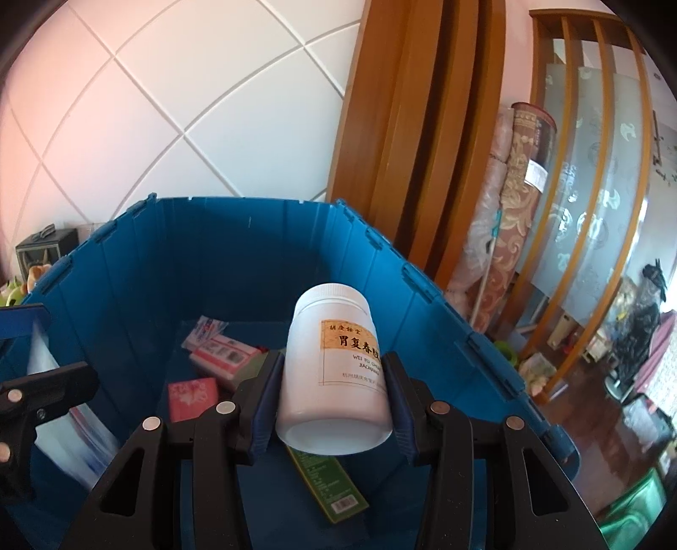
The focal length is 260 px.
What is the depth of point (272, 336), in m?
0.572
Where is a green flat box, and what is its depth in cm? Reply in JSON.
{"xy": [328, 487], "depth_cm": 26.1}
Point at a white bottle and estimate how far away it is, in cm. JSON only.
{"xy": [334, 364], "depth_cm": 9.3}
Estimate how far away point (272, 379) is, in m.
0.094
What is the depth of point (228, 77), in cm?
48.3
